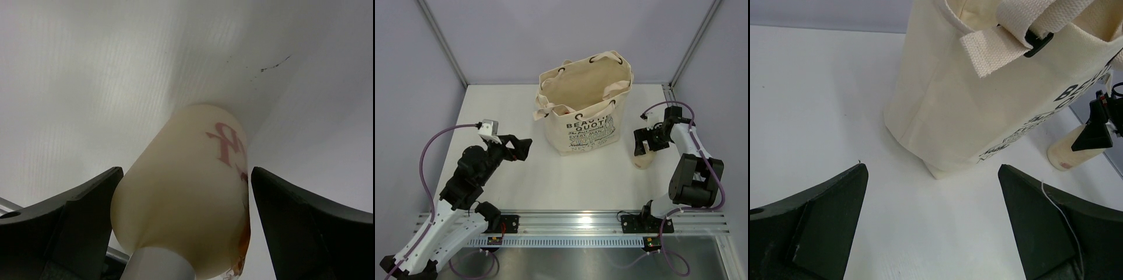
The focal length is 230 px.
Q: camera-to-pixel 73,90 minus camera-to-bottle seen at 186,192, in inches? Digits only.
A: 5
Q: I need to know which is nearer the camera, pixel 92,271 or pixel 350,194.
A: pixel 92,271
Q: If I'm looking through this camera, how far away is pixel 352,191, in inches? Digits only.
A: 8
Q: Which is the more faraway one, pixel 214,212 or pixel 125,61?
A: pixel 125,61
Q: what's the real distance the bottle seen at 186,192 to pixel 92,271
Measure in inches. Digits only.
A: 2
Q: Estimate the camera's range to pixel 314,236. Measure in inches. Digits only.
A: 3
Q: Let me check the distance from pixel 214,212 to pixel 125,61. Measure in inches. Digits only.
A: 6
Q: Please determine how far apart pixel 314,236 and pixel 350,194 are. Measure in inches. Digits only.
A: 7
